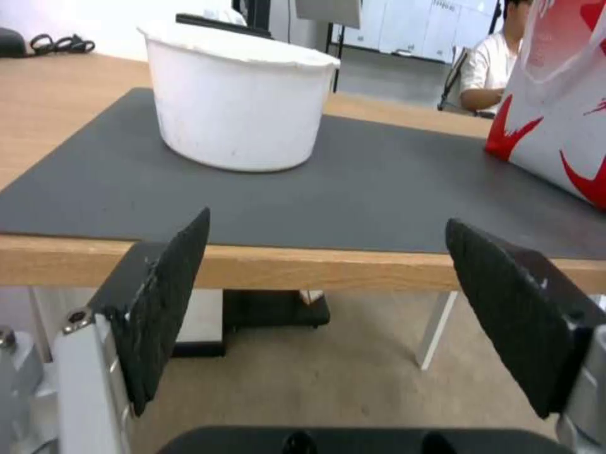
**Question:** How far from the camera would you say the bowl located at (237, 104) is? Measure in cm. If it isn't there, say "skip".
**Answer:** Approximately 30.2 centimetres

